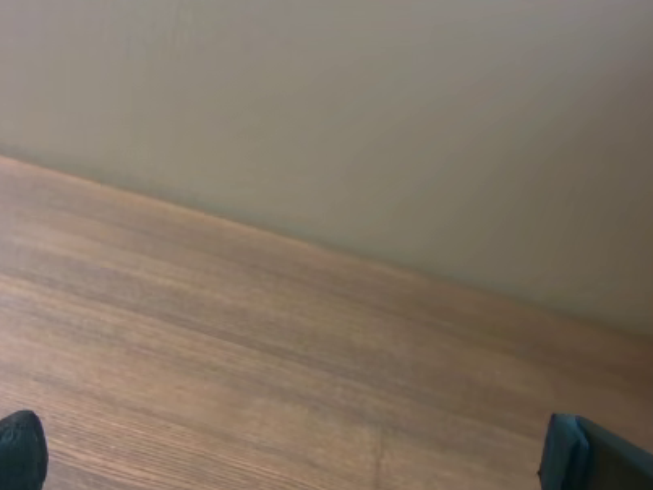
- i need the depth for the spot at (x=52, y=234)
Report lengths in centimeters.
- 49.3 centimeters
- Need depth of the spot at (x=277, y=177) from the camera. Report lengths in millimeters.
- 620 millimeters
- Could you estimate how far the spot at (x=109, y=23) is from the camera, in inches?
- 22.1 inches
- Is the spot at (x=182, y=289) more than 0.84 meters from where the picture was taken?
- no
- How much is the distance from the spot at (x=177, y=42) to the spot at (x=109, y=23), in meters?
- 0.077 meters
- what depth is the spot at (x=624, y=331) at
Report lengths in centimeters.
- 65.2 centimeters
